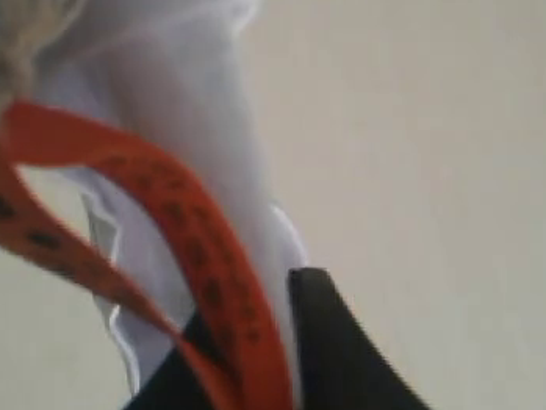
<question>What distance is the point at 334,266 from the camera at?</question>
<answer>Maybe 16.7 in.</answer>
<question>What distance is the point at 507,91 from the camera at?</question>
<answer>Maybe 18.2 in.</answer>
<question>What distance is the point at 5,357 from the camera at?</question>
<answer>Maybe 13.9 in.</answer>
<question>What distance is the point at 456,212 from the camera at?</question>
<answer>Maybe 18.0 in.</answer>
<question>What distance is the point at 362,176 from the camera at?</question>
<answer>Maybe 16.7 in.</answer>
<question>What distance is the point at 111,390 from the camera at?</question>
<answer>Maybe 14.9 in.</answer>
